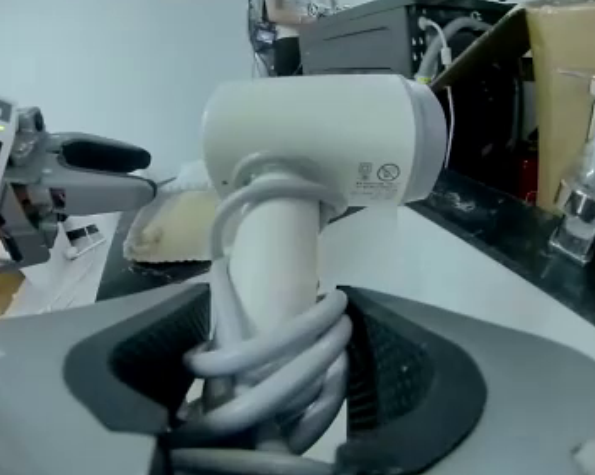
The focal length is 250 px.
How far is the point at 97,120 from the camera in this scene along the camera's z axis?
146.3cm

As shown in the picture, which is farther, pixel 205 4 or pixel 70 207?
pixel 205 4

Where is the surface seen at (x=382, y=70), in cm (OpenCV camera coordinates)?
(20.9, -37.2, 49.2)

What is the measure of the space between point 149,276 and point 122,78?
6.461 ft

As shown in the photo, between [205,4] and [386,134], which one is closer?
[386,134]

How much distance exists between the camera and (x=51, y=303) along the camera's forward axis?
121.2 cm

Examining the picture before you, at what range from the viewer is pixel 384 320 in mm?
91

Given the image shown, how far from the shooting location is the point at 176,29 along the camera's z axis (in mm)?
1327

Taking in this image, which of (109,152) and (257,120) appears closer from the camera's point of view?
(257,120)

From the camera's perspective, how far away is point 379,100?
0.104 metres

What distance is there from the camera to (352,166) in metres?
0.112

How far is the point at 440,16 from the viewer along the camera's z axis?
373mm

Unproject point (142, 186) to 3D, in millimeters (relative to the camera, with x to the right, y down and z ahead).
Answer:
(-133, -38, 194)

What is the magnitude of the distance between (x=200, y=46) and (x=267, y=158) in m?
2.049

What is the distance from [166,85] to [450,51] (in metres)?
1.898

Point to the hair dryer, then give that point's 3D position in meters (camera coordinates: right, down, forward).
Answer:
(320,139), at (0.011, -0.042, 0.106)

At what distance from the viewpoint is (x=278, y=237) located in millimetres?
101

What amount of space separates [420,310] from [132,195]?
0.709 feet
